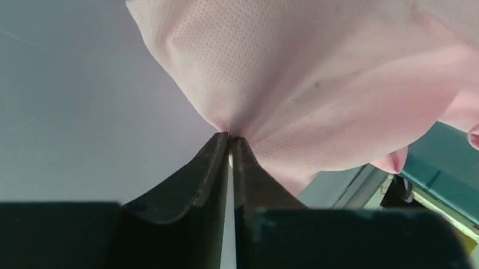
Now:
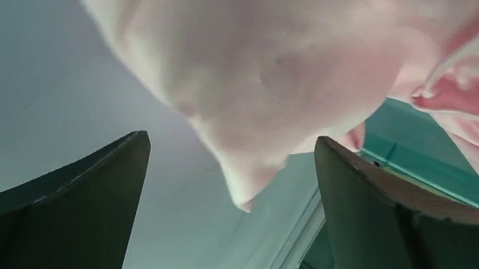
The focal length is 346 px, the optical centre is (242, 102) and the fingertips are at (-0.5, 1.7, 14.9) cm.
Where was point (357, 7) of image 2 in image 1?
[418, 40]
